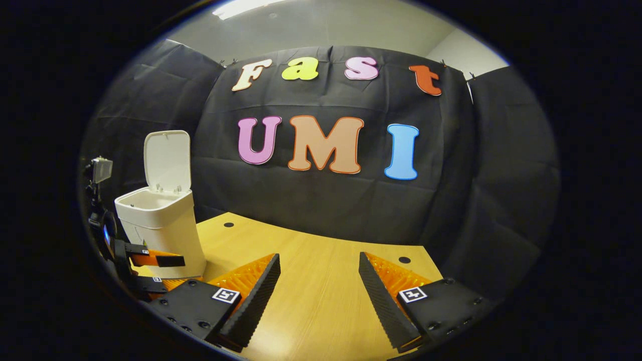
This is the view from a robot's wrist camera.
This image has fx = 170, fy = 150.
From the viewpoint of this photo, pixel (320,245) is 0.660m away.
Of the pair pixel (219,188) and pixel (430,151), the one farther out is pixel (219,188).
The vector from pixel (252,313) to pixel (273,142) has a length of 0.864m.
